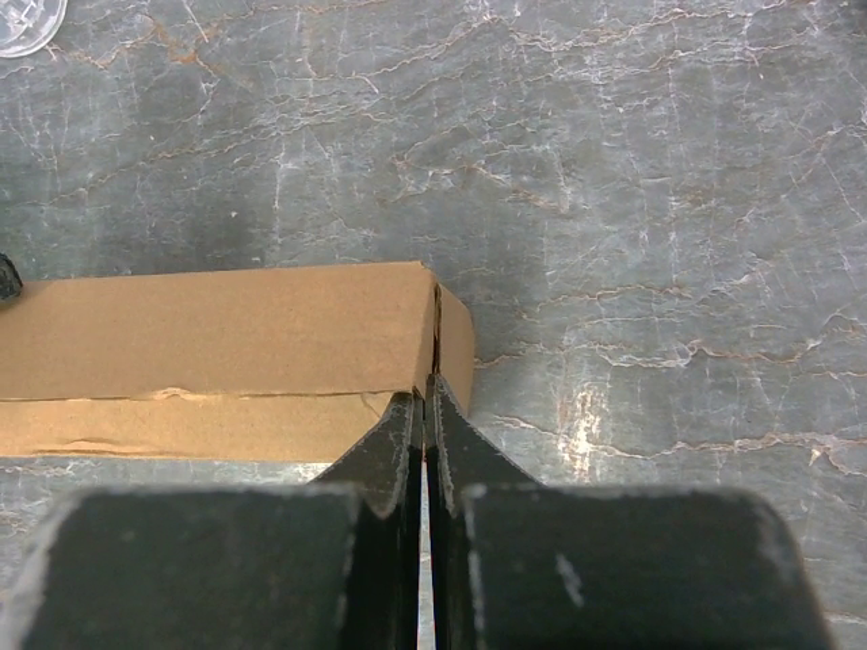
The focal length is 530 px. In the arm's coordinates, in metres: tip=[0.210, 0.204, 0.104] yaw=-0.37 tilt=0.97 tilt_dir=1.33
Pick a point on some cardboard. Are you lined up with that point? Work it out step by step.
Cardboard: at (266, 364)
Where the gripper would land, going straight down: (461, 381)
Offset right in the picture ≈ -0.037 m
Offset up in the picture ≈ 0.007 m
Picture right, in the arm's axes = (cos(yaw), sin(yaw)) = (cos(-0.37), sin(-0.37)) = (0.932, -0.362)
Picture up, in the arm's axes = (-sin(yaw), cos(yaw)) = (0.362, 0.932)
Move = offset right × picture right + offset up × picture up = -0.037 × (0.932, -0.362) + 0.007 × (0.362, 0.932) = (-0.032, 0.020) m
Goal = tip + move = (0.210, 0.204) + (-0.032, 0.020) = (0.178, 0.224) m
Distance to move = √((-0.032)² + 0.020²) = 0.038 m
Lined up (within 0.02 m)? 0.038 ≥ 0.02, so no
